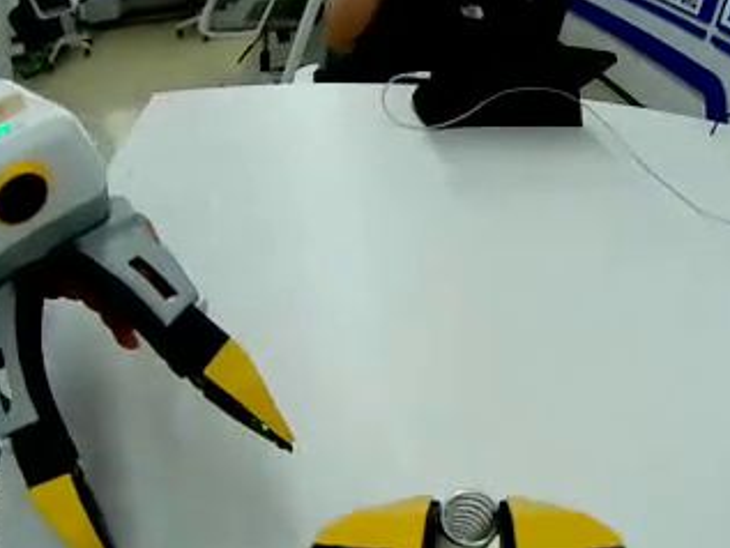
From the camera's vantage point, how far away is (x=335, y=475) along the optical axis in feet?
0.78

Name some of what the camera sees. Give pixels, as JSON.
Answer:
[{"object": "held spring", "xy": [464, 528]}]

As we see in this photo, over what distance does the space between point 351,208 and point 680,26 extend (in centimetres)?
297.8

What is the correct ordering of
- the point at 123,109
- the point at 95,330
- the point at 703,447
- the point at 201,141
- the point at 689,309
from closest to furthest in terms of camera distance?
the point at 703,447 < the point at 95,330 < the point at 689,309 < the point at 201,141 < the point at 123,109

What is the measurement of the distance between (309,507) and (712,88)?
2899 millimetres

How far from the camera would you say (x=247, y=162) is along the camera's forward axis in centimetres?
46.0

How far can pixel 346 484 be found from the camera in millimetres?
235

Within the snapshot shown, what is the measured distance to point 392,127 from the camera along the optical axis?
531 millimetres

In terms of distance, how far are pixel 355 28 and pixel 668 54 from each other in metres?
2.66

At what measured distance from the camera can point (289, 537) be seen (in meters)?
0.21

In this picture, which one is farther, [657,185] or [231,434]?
[657,185]

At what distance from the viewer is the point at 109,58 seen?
2937mm

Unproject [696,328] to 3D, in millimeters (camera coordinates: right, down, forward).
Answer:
(262, 45, 321)

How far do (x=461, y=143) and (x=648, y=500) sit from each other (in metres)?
0.41

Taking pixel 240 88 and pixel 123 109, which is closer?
pixel 240 88

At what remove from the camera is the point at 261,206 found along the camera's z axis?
406 millimetres

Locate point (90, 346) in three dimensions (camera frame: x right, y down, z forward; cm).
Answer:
(-18.8, 4.7, 28.9)

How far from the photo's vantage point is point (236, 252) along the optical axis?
363 millimetres
